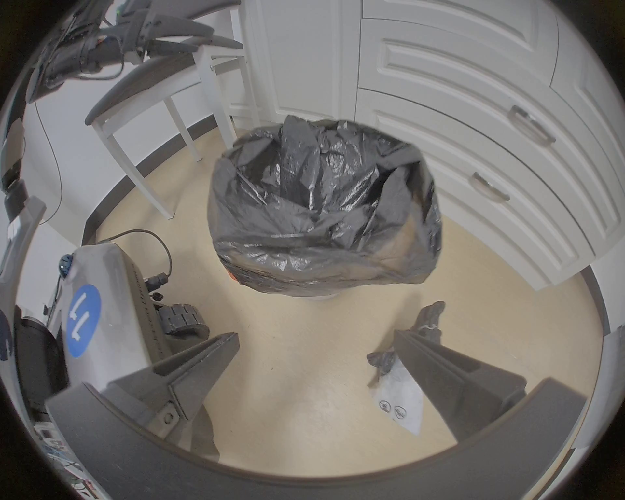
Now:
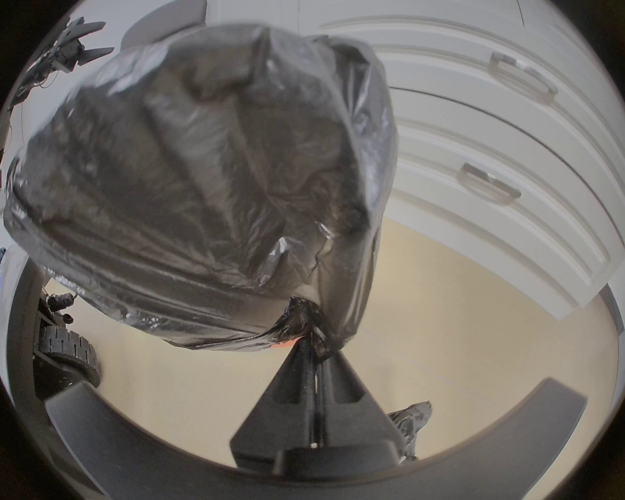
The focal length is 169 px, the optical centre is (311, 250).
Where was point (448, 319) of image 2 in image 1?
[452, 270]
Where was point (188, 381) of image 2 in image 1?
[301, 313]
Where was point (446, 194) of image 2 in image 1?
[459, 188]
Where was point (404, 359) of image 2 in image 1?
[426, 290]
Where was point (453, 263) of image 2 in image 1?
[458, 235]
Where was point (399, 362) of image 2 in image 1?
[423, 291]
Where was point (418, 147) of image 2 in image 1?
[445, 155]
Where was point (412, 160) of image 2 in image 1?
[439, 163]
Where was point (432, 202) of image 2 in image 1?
[449, 192]
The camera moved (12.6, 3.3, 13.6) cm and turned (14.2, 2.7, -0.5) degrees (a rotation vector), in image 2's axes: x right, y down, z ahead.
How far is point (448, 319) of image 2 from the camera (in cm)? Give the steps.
Same point in image 1: (452, 270)
Lens distortion: too large to triangulate
Depth ≈ 20.3 cm
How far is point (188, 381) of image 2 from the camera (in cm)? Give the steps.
Same point in image 1: (301, 313)
Lens distortion: too large to triangulate
Depth ≈ 15.4 cm
